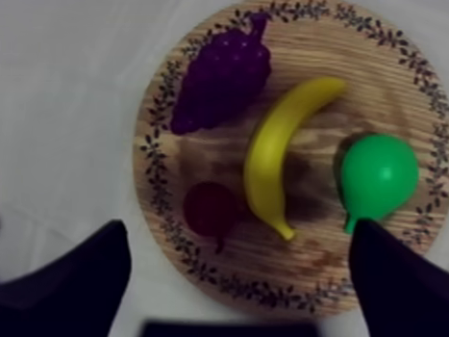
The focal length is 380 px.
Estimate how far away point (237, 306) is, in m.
0.33
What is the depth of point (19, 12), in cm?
38.0
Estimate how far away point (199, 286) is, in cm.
33.5
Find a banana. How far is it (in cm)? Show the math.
Position in the image: (316, 90)
Opposite edges: (261, 220), (309, 80)
Span in the image = sqrt((309 - 261)^2 + (220 - 80)^2) = 148 px
Physical span: about 12.7 cm
Depth = focal length * physical span / span in the image = 380 * 12.7 / 148 = 32.6 cm
